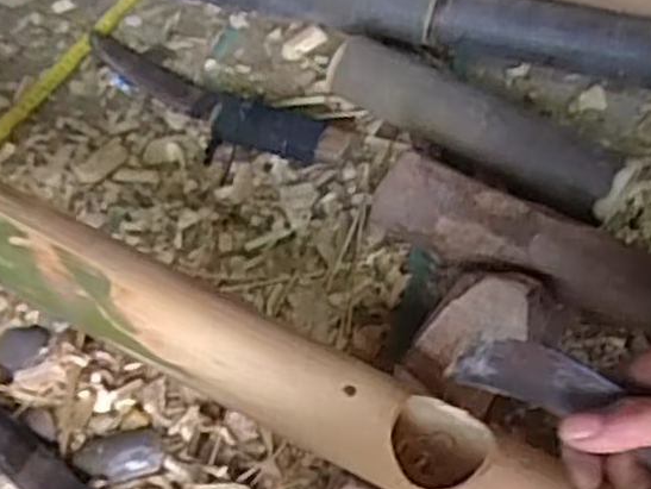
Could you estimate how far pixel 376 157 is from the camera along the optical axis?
734 millimetres

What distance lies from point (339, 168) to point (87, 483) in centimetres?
32.8

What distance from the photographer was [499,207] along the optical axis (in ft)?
2.016

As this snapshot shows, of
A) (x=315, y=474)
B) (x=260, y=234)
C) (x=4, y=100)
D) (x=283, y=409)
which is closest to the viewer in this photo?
(x=283, y=409)

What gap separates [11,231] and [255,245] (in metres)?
0.209

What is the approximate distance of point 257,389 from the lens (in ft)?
1.612

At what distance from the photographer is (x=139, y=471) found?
0.558 m

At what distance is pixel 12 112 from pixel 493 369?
21.38 inches

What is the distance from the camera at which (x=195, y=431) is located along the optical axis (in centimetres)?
57.6

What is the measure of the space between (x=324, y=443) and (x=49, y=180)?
376 millimetres

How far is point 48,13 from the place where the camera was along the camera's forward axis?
0.859m

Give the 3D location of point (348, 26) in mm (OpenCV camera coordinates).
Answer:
(20, -199, 801)

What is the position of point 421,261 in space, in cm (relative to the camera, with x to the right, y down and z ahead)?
(7.5, 1.4, 66.2)

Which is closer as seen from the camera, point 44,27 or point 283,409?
point 283,409

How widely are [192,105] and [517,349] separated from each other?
0.437 metres

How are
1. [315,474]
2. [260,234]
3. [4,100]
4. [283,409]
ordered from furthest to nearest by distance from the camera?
[4,100] → [260,234] → [315,474] → [283,409]

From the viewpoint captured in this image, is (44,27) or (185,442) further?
(44,27)

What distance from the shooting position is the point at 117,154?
0.740 metres

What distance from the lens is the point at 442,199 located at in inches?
24.71

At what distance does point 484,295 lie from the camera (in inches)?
22.78

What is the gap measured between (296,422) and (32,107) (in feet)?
1.478

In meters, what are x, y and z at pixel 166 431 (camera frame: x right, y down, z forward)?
(-0.112, 0.132, 0.578)

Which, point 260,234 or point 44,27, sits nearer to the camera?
point 260,234
